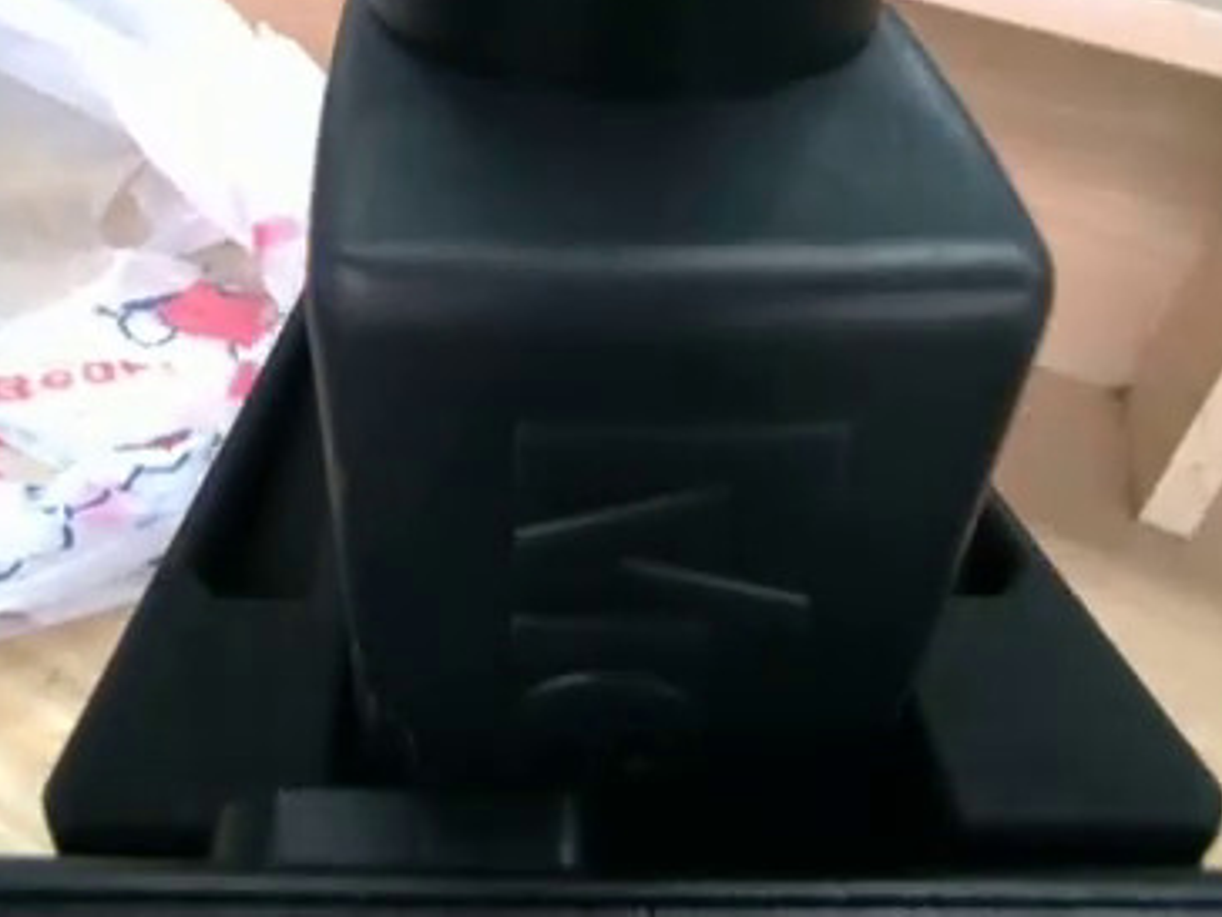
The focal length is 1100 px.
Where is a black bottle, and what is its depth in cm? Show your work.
Position in the image: (676, 240)
Edge pixels: (313, 246), (1042, 246)
Size in the image = 1042 - 313 = 729 px
True size ≈ 3.6 cm
Depth = focal length * true size / size in the image = 1100 * 3.6 / 729 = 5.4 cm
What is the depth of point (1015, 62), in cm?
44.8
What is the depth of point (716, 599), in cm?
6.3
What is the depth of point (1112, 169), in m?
0.45
